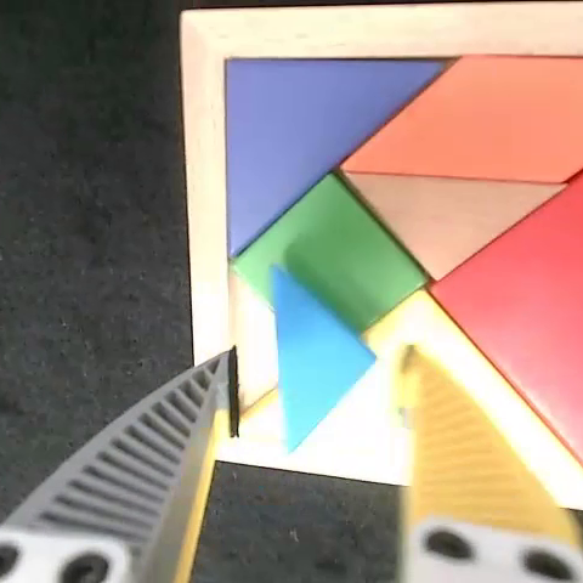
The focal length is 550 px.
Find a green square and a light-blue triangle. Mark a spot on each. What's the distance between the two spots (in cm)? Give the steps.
Green square: at (333, 255), depth ≈ 13.6 cm
Light-blue triangle: at (315, 352), depth ≈ 12.5 cm
Difference in the image plane ≈ 2.3 cm
Depth difference = 13.6 - 12.5 = 1.1 cm
Distance = √(difference in the image plane² + depth difference²) = √(2.3² + 1.1²) = 2.5 cm
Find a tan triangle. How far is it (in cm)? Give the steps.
Pixel: (448, 213)
Opposite edges: (452, 268), (457, 179)
Size in the image = √((457 - 452)² + (268 - 179)²) = 89 px
Real size ≈ 2.1 cm
Depth = focal length × real size / size in the image = 550 × 2.1 / 89 = 13.0 cm
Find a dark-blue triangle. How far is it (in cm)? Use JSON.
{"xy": [303, 135], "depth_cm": 12.8}
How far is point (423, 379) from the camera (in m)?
0.117
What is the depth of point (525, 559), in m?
0.071
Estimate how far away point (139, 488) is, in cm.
8.7
